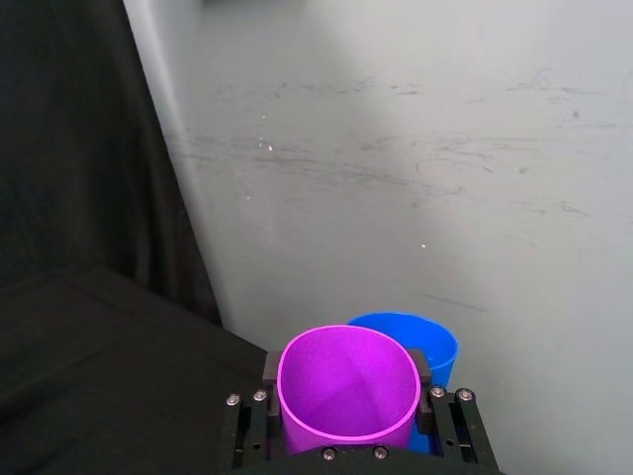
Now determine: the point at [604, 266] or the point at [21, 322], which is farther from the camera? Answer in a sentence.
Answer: The more distant is the point at [21, 322].
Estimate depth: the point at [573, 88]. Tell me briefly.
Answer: Maybe 439 mm.
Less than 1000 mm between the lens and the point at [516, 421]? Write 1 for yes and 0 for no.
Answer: 1
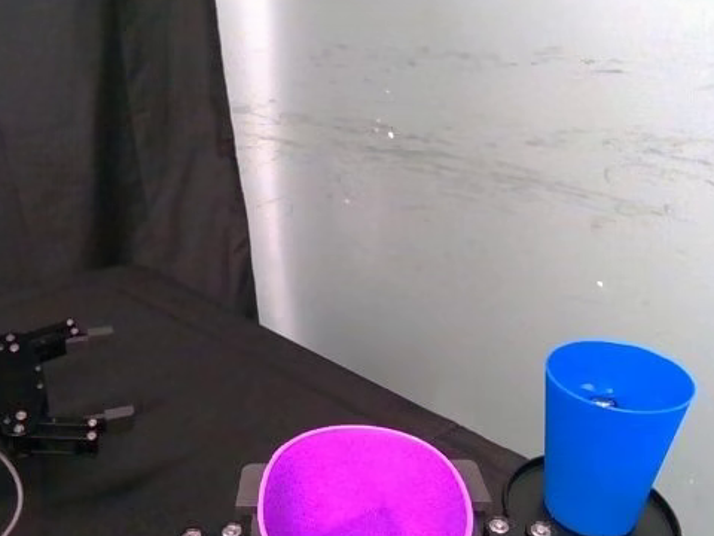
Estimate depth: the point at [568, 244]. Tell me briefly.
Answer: Maybe 725 mm.
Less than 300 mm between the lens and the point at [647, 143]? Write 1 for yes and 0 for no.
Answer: 0
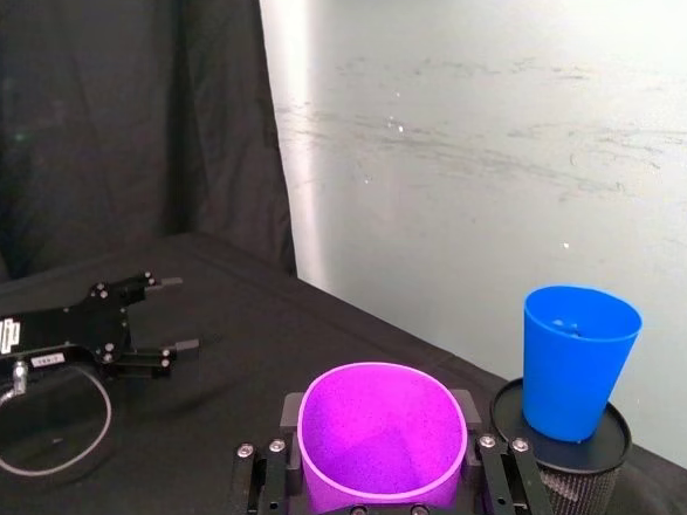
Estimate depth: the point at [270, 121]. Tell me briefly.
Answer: Maybe 964 mm.
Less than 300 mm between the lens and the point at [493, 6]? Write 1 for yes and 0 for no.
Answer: 0
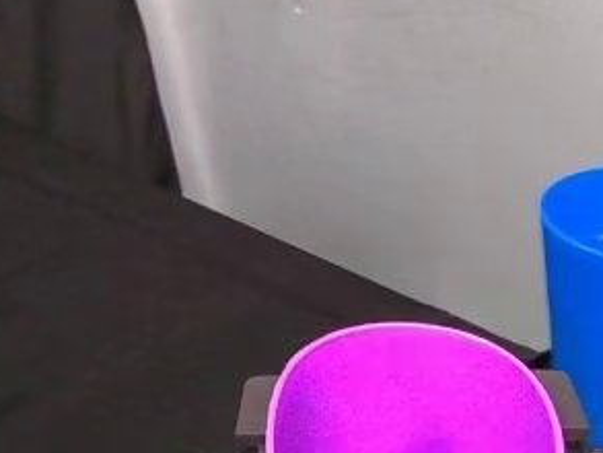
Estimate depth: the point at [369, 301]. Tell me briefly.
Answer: Maybe 515 mm.
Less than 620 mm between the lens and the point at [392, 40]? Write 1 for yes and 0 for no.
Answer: 0
